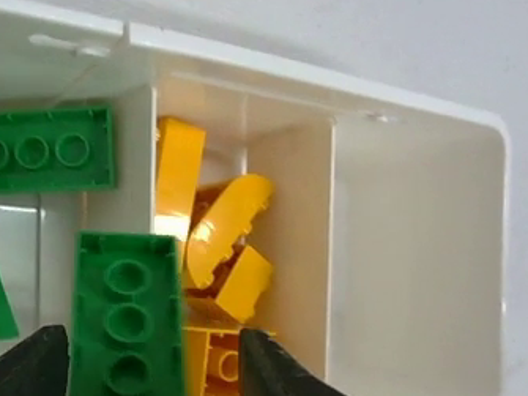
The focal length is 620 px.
Relative to the jaws, the side-to-side position of the green lego at 126,376 is 0.008 m left.
